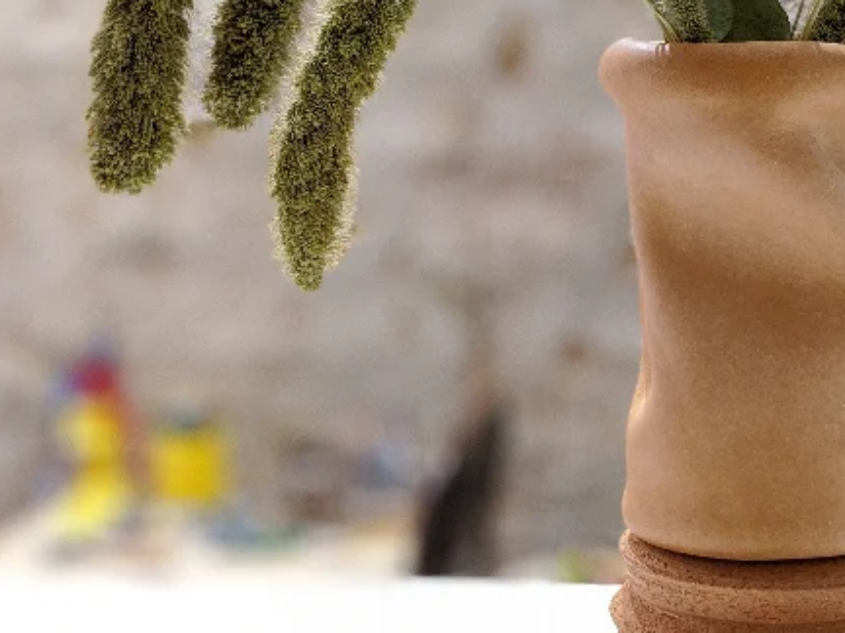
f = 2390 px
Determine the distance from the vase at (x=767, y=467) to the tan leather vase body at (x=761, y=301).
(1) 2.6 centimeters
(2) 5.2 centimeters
2
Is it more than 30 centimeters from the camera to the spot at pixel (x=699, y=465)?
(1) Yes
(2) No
1
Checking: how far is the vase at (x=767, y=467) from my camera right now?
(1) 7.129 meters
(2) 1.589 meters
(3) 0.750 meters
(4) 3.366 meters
3
